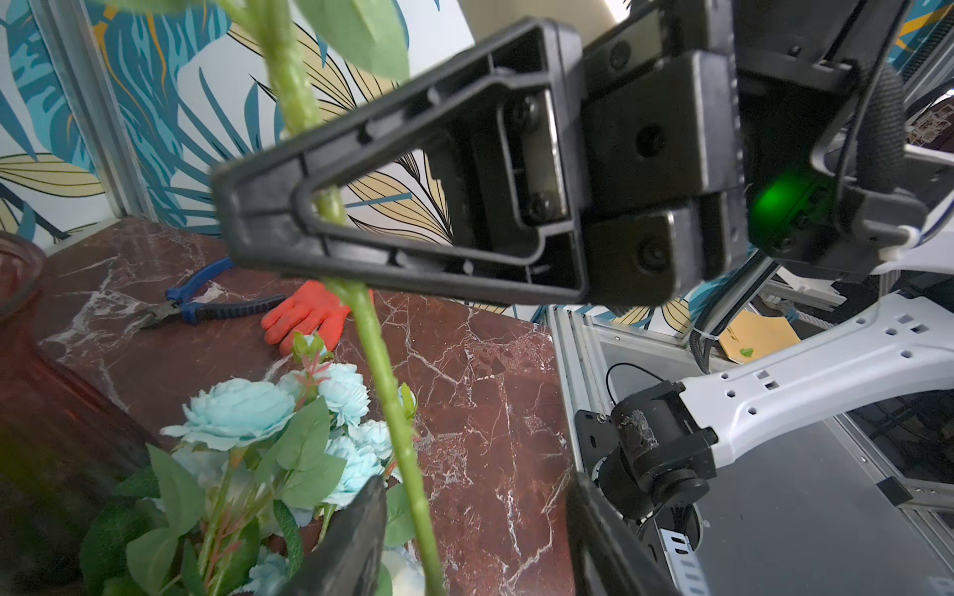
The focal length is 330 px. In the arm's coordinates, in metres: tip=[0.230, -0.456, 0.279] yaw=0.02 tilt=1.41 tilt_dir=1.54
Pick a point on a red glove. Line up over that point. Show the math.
Red glove: at (304, 314)
Spot straight below the gripper: below the image
Offset right in the image ~ -0.177 m
Offset up in the image ~ 0.311 m
Image right, in the arm's axes = (cos(yaw), sin(yaw)) = (cos(0.02), sin(0.02)) = (1.000, 0.020)
Image up, in the arm's axes = (-sin(yaw), cos(yaw)) = (-0.020, 1.000)
Move = offset right * image right + offset up * image up = -0.177 * (1.000, 0.020) + 0.311 * (-0.020, 1.000) = (-0.183, 0.307) m
Target = tip + move = (0.230, -0.456) + (-0.183, 0.307) = (0.047, -0.149) m
Distance to move = sqrt((-0.183)**2 + 0.307**2) = 0.357 m
Lined up already (within 0.02 m)? 0.357 >= 0.02, so no
